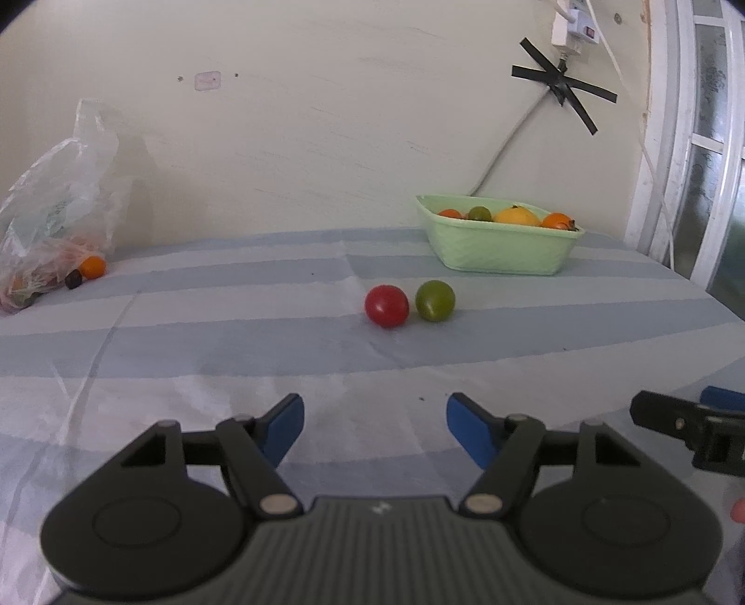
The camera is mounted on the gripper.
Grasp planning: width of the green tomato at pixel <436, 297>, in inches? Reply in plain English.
For the green tomato at pixel <436, 297>, the width is 1.1 in.
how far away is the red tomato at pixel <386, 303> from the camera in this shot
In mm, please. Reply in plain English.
Seen from the camera, the red tomato at pixel <386, 303> lies at a depth of 228 mm.
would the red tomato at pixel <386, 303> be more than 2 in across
no
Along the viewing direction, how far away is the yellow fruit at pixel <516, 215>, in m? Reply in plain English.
From where the picture was taken, the yellow fruit at pixel <516, 215> is about 0.323 m away.
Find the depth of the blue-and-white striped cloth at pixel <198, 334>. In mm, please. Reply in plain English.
The distance between the lens and the blue-and-white striped cloth at pixel <198, 334> is 220 mm.
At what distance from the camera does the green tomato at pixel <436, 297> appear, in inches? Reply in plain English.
The green tomato at pixel <436, 297> is at a depth of 9.3 in.
